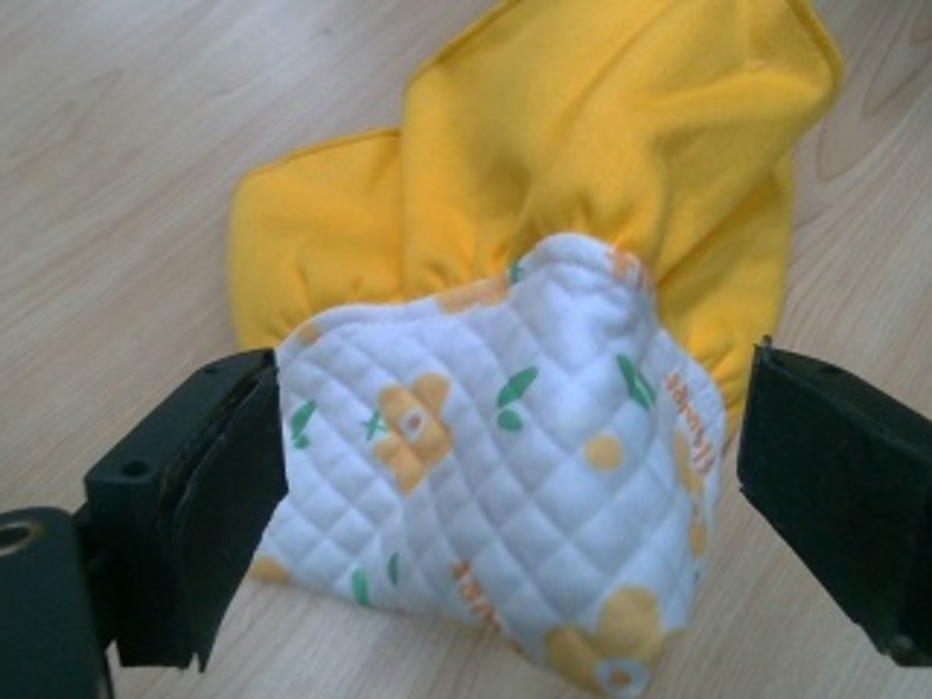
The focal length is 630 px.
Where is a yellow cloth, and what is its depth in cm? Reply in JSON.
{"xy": [607, 117], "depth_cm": 12.8}
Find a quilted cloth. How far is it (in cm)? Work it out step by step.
Position in the image: (502, 412)
Edge pixels: (438, 612), (570, 235)
Span in pixels = √((570 − 438)² + (612 − 235)²) = 399 px
Physical span ≈ 8.4 cm
Depth = focal length × physical span / span in pixels = 630 × 8.4 / 399 = 13.3 cm
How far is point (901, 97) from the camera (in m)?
0.243
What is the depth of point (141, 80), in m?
0.275
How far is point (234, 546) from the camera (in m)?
0.082
